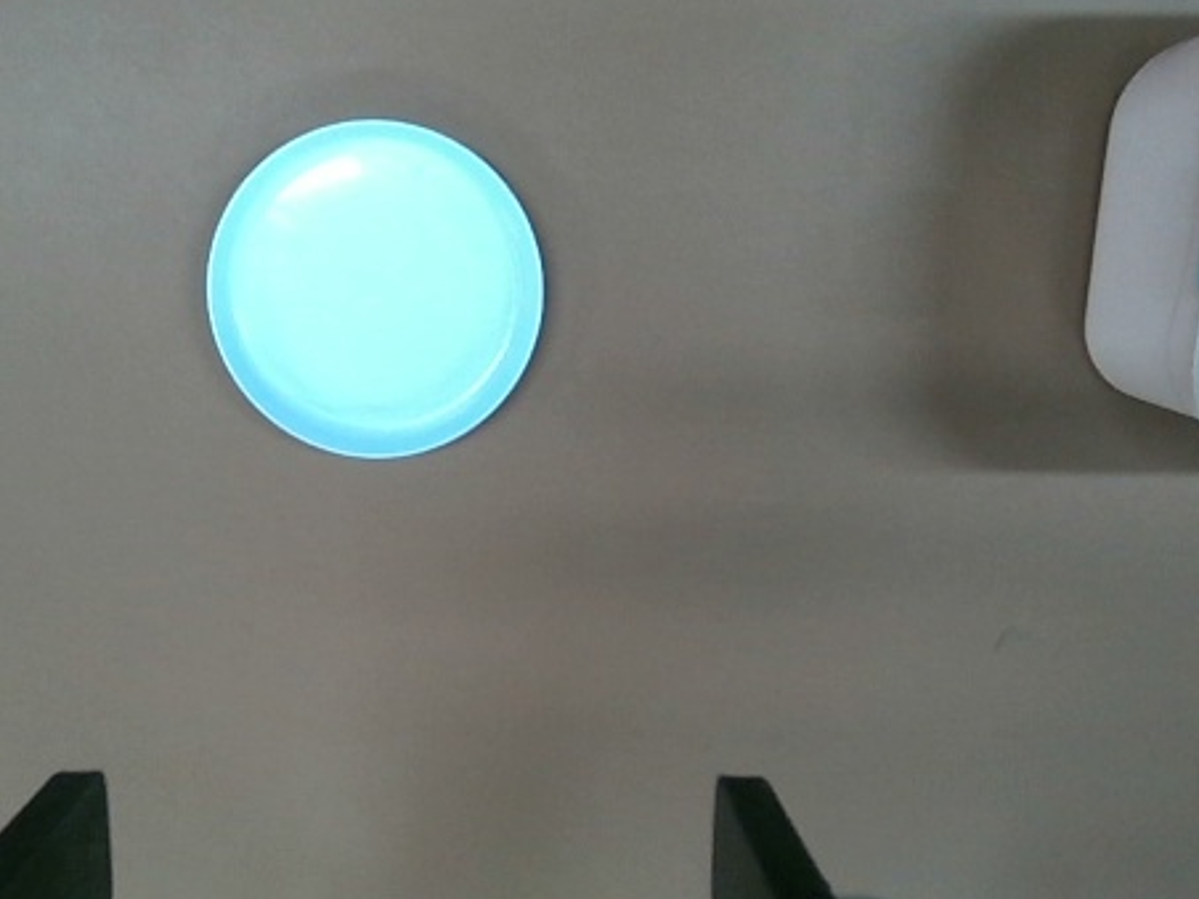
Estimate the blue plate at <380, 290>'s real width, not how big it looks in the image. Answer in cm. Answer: The blue plate at <380, 290> is roughly 18.7cm across.
